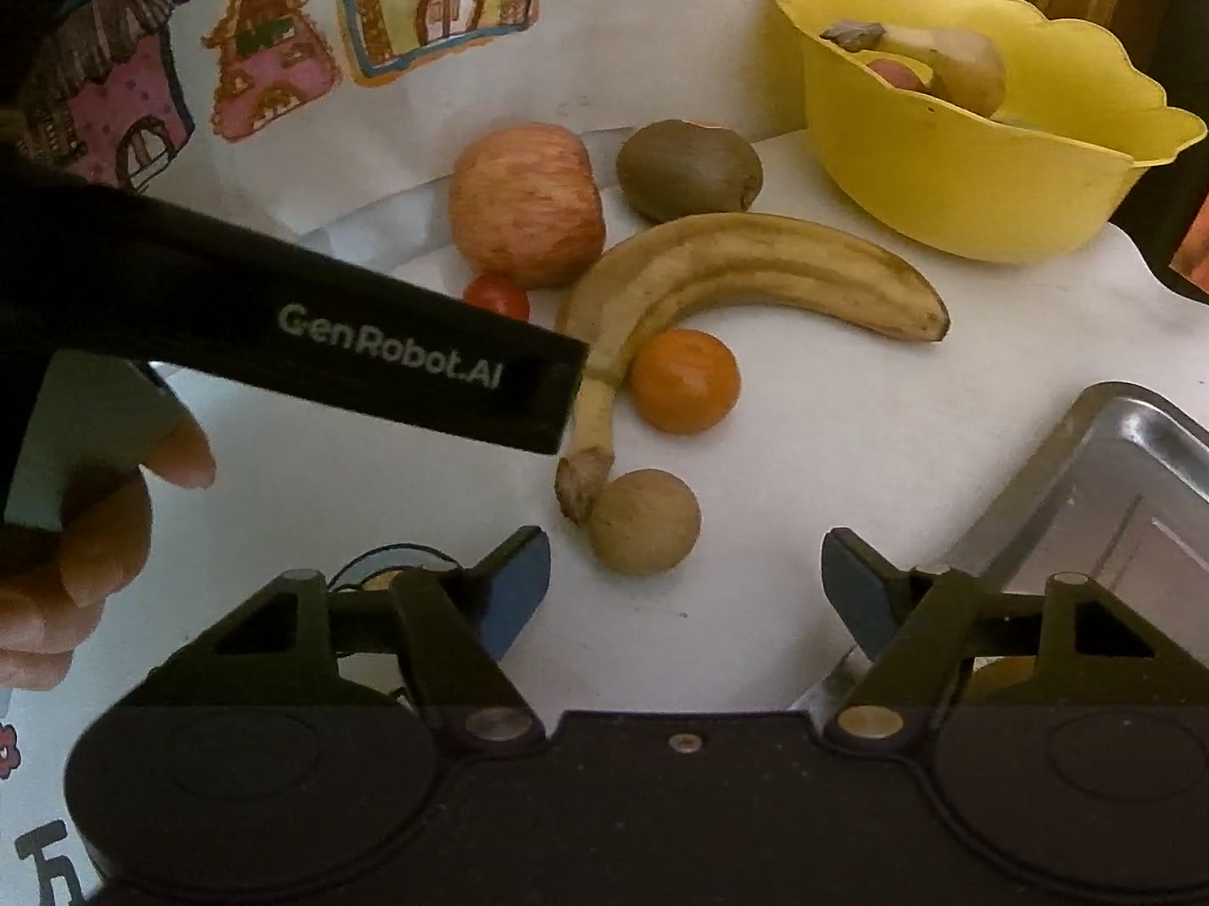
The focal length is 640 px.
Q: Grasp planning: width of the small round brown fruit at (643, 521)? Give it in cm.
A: 3.0 centimetres.
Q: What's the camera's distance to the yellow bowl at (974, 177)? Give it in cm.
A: 22.0 centimetres.
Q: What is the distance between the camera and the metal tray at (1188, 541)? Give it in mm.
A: 181 millimetres.
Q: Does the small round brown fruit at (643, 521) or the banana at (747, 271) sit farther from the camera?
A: The banana.
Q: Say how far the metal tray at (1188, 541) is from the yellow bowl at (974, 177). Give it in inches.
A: 6.6 inches.
